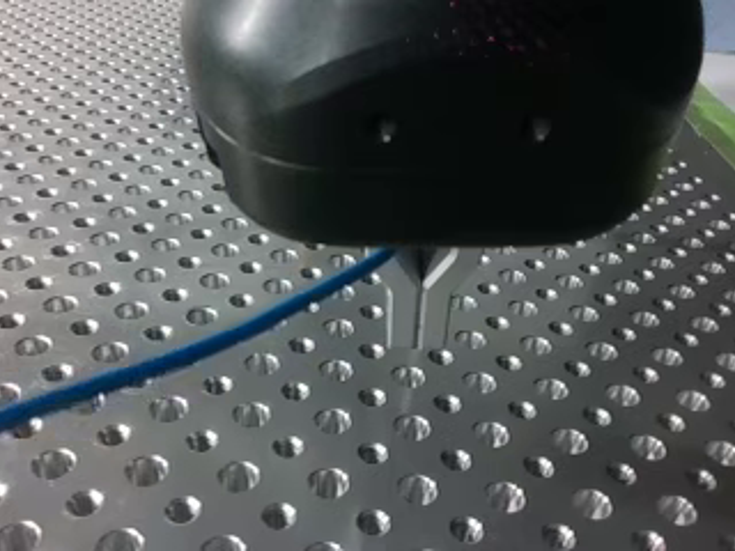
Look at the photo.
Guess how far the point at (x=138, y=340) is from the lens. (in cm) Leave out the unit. 19.1
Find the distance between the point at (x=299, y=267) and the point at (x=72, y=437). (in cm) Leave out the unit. 9.6
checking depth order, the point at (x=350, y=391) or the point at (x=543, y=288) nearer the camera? point at (x=350, y=391)
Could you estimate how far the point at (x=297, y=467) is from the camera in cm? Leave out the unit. 15.8
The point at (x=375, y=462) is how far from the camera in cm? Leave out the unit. 16.5
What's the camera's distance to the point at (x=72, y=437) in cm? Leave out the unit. 15.8
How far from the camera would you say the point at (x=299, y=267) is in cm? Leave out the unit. 23.3
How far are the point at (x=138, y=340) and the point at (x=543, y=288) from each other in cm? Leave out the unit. 13.3
